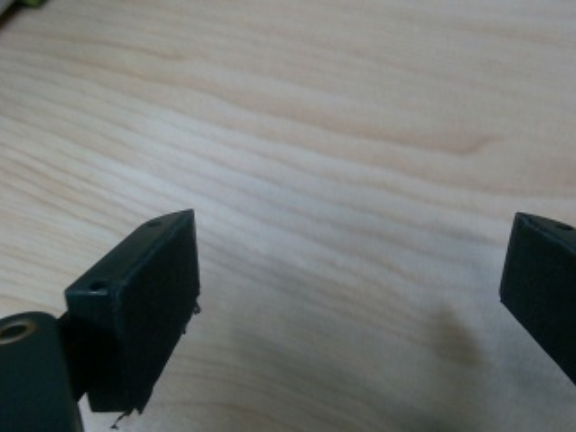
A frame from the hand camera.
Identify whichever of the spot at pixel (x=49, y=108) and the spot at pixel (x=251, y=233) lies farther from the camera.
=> The spot at pixel (x=49, y=108).
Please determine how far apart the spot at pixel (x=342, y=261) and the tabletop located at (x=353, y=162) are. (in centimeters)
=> 3.9 centimetres.
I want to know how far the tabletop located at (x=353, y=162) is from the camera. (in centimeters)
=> 14.1 centimetres.
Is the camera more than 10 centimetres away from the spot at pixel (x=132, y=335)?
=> No.
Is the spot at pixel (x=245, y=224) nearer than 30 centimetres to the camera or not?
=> Yes.
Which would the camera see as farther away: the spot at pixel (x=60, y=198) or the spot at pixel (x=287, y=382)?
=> The spot at pixel (x=60, y=198).
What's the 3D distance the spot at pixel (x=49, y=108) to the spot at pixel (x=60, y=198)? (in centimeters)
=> 4.7 centimetres.
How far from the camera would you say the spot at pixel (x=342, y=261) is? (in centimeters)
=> 12.3 centimetres.
